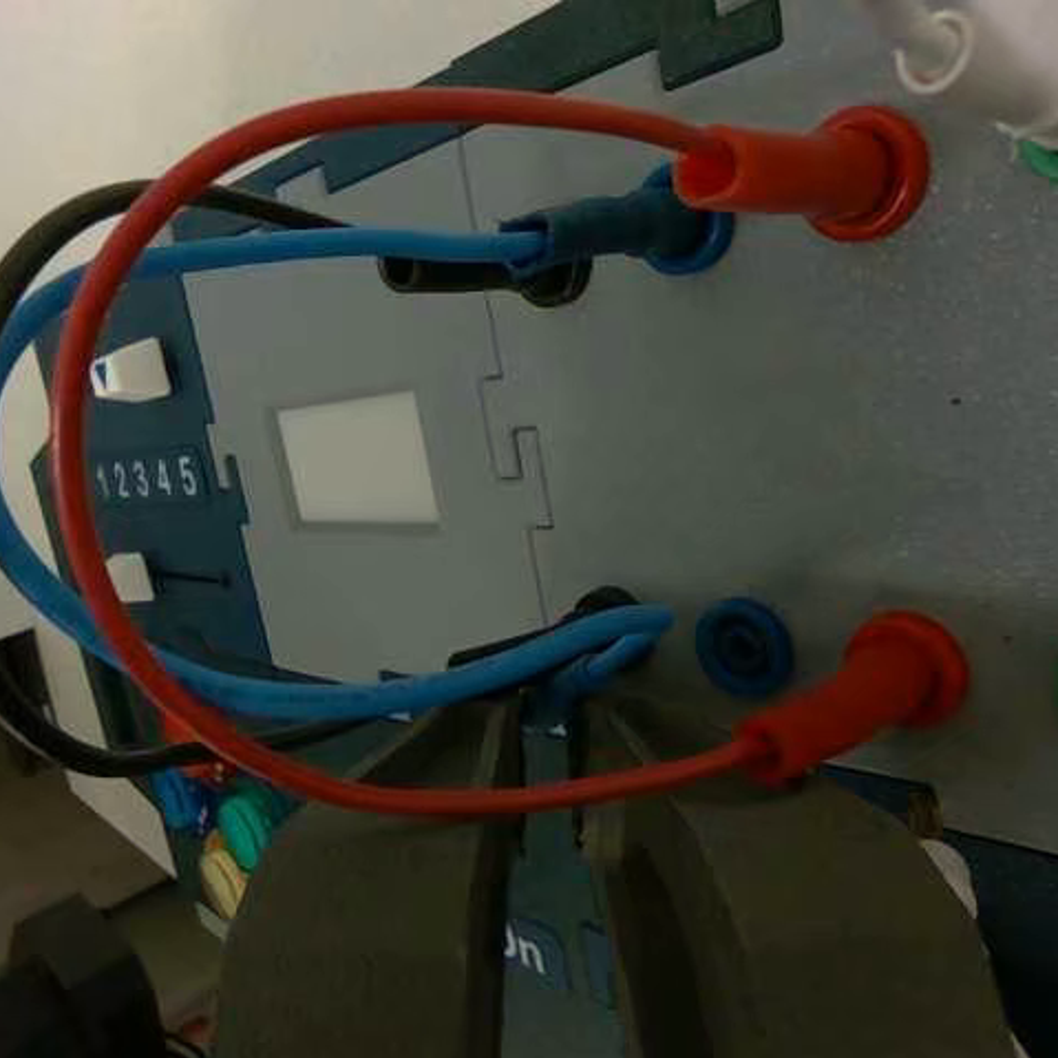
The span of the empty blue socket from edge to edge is 1.4 centimetres.
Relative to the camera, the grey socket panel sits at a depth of 9.9 centimetres.
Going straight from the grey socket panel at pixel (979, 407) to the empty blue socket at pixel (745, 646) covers 4.3 centimetres.
